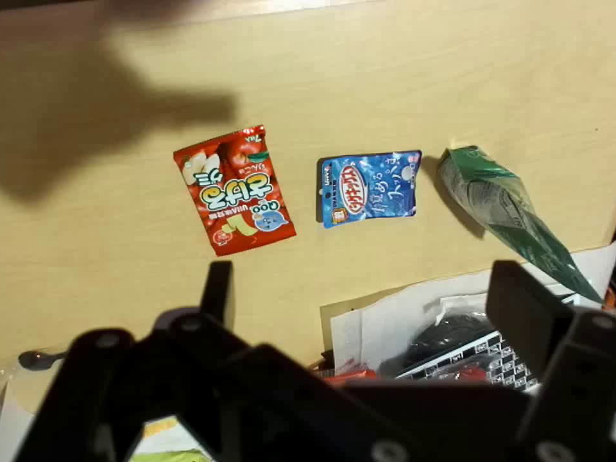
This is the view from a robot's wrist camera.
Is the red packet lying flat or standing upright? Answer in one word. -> Flat
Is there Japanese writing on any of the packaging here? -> Yes, there is.
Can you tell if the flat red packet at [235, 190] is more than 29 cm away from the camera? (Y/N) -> Y
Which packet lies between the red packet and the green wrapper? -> The blue packet.
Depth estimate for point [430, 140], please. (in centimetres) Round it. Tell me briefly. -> Around 54 cm.
